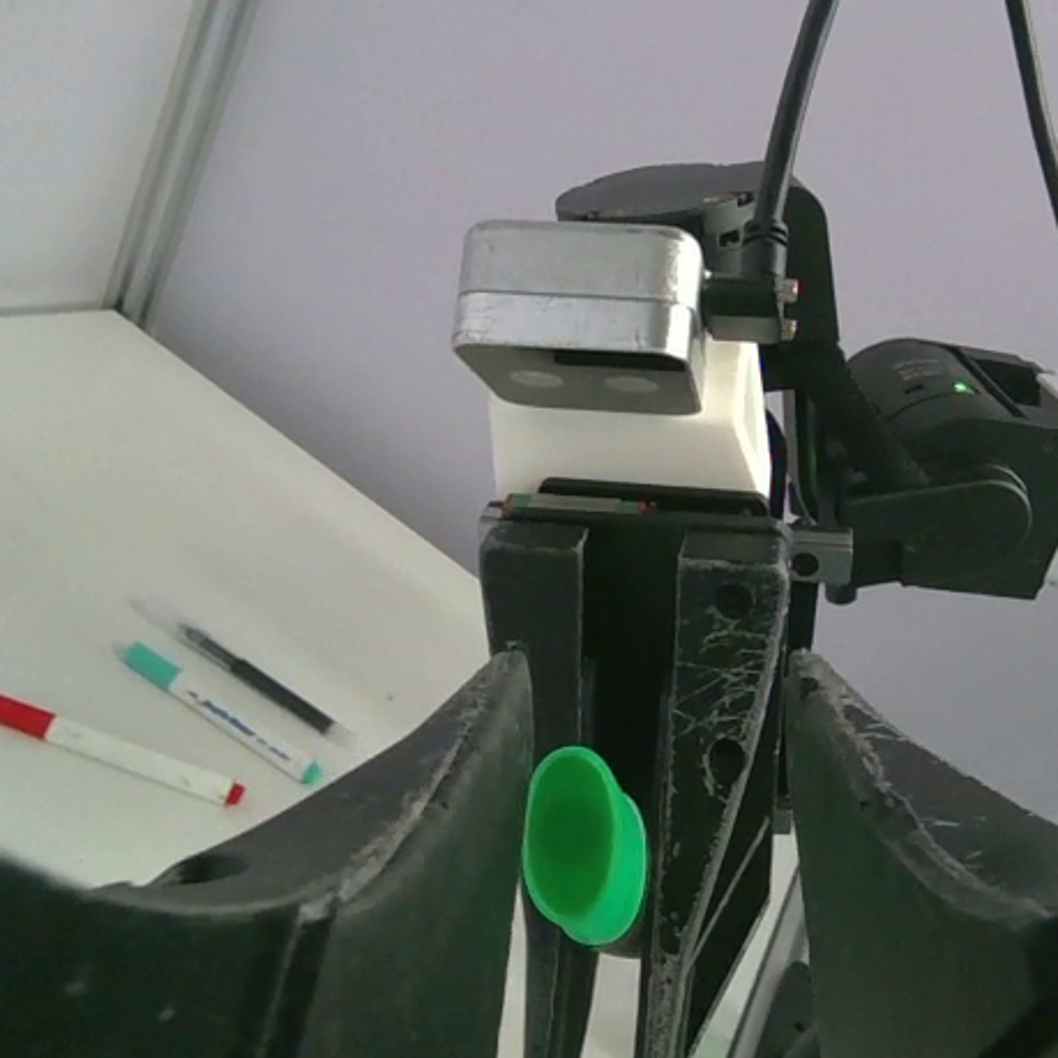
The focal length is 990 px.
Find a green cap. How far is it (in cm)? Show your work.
Pixel: (586, 847)
Opposite edges: (585, 750), (585, 943)
Apparent span = 943 - 750 = 193 px
True span ~ 3.1 cm
Depth = focal length * true span / apparent span = 990 * 3.1 / 193 = 15.9 cm
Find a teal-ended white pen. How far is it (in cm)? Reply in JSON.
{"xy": [157, 669], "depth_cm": 52.5}
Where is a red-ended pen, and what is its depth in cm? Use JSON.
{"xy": [1, 708], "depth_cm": 45.6}
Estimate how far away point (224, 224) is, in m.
0.818
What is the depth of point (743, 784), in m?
0.197
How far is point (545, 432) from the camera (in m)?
0.204
